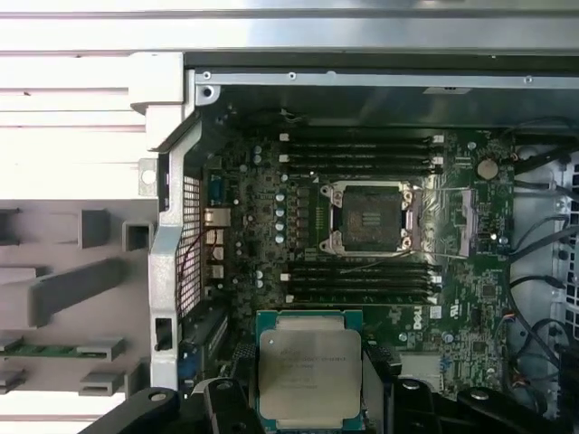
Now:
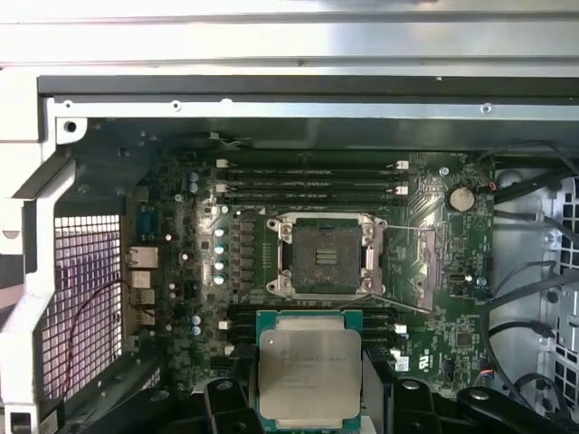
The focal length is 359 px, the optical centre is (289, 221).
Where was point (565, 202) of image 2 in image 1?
[575, 172]
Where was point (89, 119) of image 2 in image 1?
[221, 86]
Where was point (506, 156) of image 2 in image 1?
[523, 134]
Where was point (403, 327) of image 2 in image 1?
[439, 278]
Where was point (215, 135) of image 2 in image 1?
[284, 111]
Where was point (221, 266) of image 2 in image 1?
[281, 227]
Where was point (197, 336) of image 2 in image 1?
[259, 289]
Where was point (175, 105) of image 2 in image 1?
[291, 75]
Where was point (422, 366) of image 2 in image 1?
[452, 314]
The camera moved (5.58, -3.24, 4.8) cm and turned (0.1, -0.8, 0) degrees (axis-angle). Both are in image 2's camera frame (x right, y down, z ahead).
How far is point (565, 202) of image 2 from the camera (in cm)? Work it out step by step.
In image 1: (575, 172)
Lens distortion: small
Without the rotation = (575, 172) rotated by (-0.1, 0.8, 0) degrees = (583, 172)
Shift in y = 172 - 202 = -30 px
Pixels from centre = 172 - 221 = -49 px
Depth = (focal length * move down - pixels from centre * move ahead) / shift = (359 * (-3.24) - (-49) * 4.8) / (-30) = (-1163.16 - (-235.2)) / (-30) = -927.96 / (-30) = 30.9 cm
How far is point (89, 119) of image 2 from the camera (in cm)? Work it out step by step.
In image 1: (221, 86)
Lens distortion: small
Without the rotation = (221, 86) rotated by (-0.1, 0.8, 0) degrees = (226, 87)
Shift in x = 226 - 89 = 137 px
Pixels from centre = 226 - 289 = -63 px
Depth = (focal length * move right - pixels from centre * move ahead) / shift = (359 * 5.58 - (-63) * 4.8) / 137 = (2003.22 - (-302.4)) / 137 = 2305.62 / 137 = 16.8 cm
